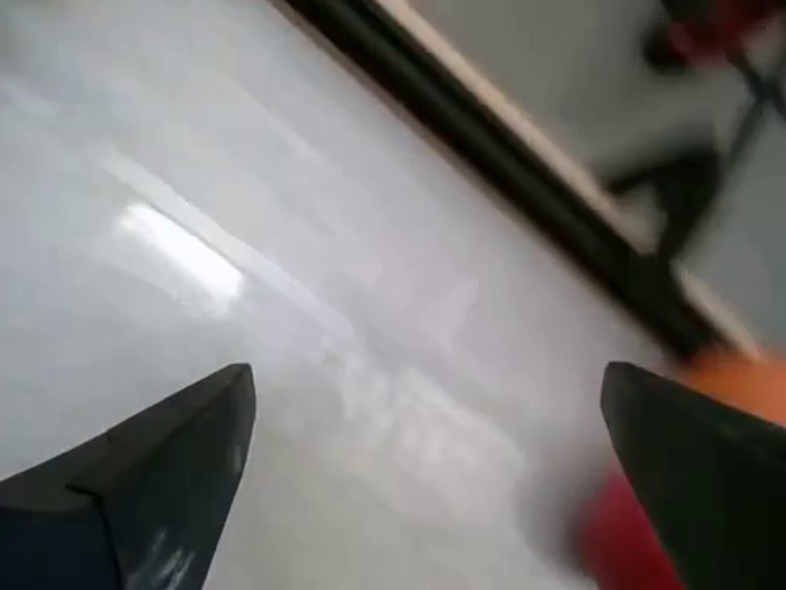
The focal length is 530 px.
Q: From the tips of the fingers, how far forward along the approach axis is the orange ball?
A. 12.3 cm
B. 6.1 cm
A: A. 12.3 cm
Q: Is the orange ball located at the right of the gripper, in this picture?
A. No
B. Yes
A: B. Yes
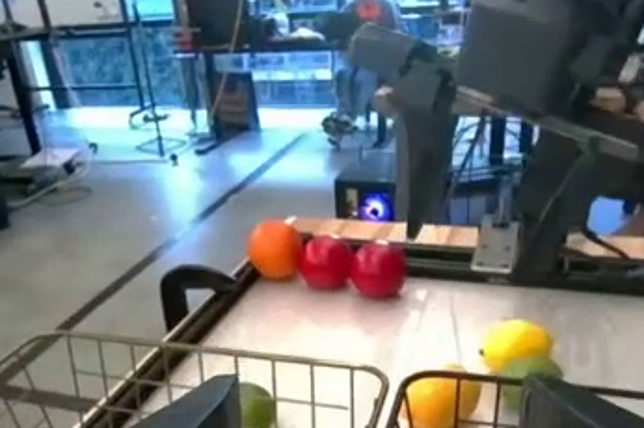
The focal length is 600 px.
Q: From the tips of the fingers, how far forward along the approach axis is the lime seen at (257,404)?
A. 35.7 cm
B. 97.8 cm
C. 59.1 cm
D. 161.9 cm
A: A. 35.7 cm
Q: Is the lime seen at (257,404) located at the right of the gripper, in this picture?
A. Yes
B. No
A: B. No
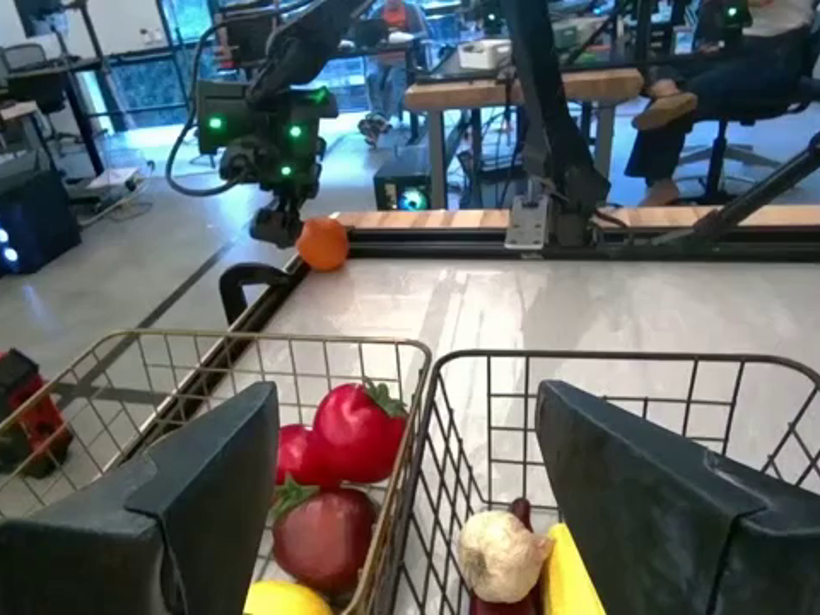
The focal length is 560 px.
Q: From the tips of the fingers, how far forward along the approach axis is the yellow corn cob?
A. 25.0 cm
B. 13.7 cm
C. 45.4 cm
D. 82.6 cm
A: B. 13.7 cm
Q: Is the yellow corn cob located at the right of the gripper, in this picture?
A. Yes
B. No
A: A. Yes
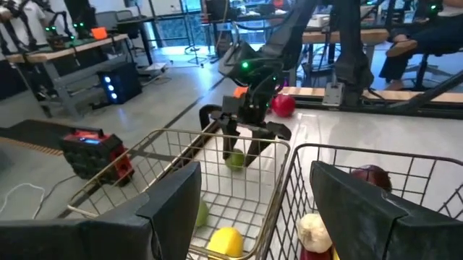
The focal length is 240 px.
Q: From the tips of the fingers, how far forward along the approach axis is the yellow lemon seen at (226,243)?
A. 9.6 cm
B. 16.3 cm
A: B. 16.3 cm
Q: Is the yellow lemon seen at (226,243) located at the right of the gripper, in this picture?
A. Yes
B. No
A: B. No
